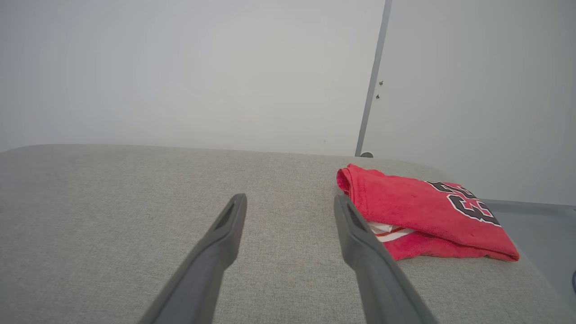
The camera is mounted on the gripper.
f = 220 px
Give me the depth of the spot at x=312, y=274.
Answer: The range from the camera to the spot at x=312, y=274 is 9.4 inches.
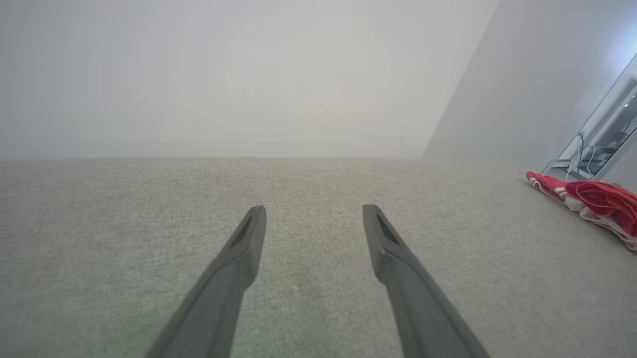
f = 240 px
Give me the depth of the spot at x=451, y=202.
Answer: The range from the camera to the spot at x=451, y=202 is 10.0 inches.
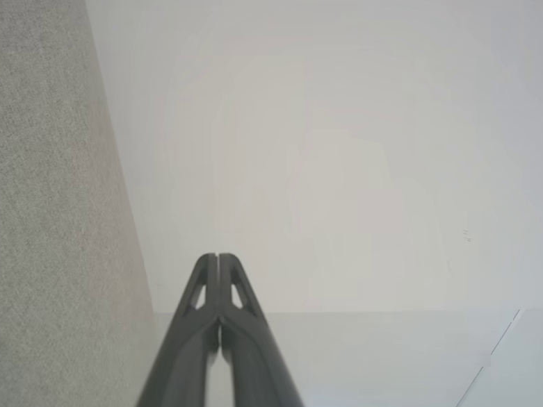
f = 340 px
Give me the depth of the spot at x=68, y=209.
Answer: The range from the camera to the spot at x=68, y=209 is 9.5 inches.
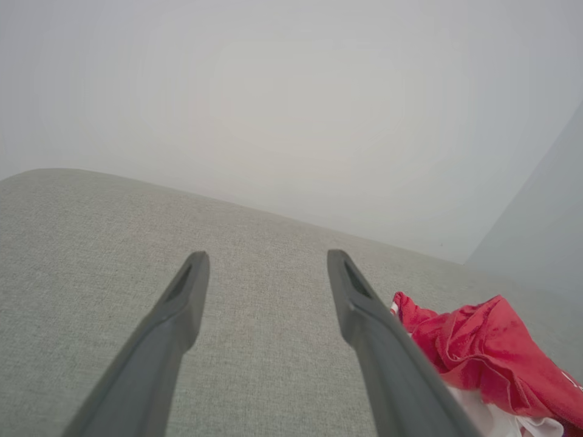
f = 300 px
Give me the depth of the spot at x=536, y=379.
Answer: The range from the camera to the spot at x=536, y=379 is 9.9 inches.
